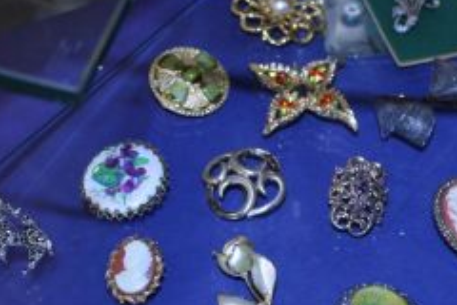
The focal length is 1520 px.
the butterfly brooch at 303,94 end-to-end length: 0.049 metres
